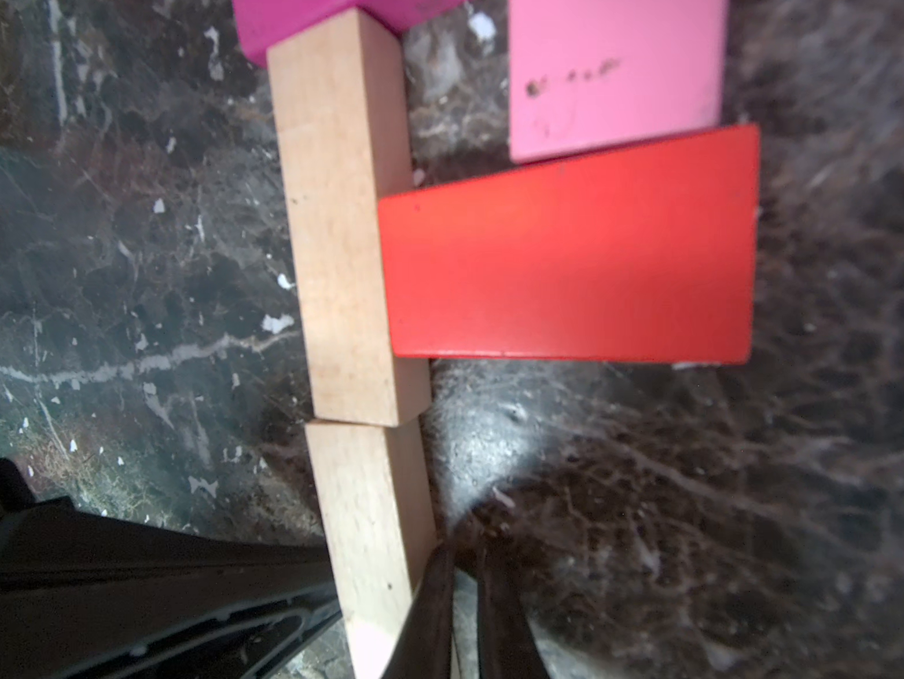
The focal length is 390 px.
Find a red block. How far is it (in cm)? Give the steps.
Position in the image: (592, 257)
Edges: (382, 244), (754, 244)
Size in pixels = 754 - 382 = 372 px
Real size ≈ 6.0 cm
Depth = focal length * real size / size in pixels = 390 * 6.0 / 372 = 6.3 cm
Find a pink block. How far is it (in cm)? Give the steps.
Position in the image: (615, 50)
Edges: (510, 73), (722, 73)
Size in pixels = 722 - 510 = 212 px
Real size ≈ 2.9 cm
Depth = focal length * real size / size in pixels = 390 * 2.9 / 212 = 5.3 cm
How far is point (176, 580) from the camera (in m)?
0.089
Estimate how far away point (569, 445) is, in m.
0.082
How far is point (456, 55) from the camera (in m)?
0.078
